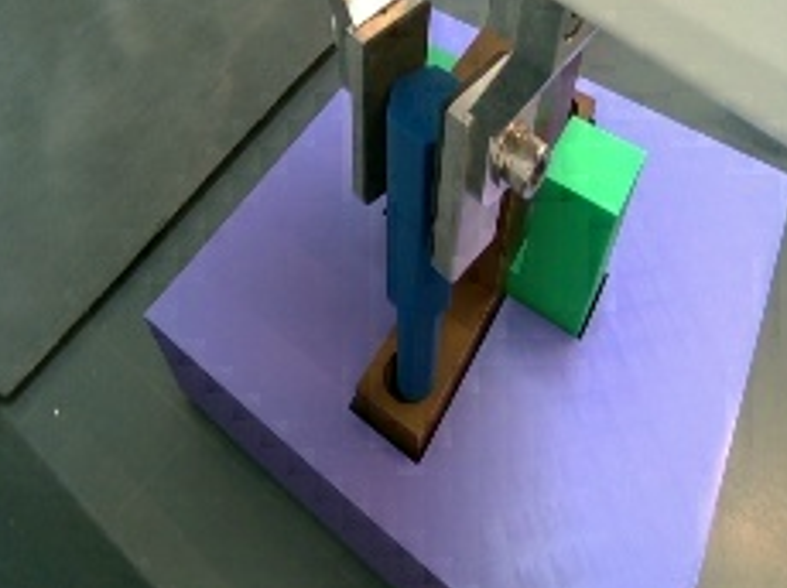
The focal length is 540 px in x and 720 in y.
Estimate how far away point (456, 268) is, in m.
0.143
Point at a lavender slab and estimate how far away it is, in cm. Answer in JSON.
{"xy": [552, 524], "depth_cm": 19.3}
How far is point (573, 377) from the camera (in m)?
0.220
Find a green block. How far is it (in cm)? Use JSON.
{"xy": [576, 220], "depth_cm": 19.7}
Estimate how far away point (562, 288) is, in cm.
21.8
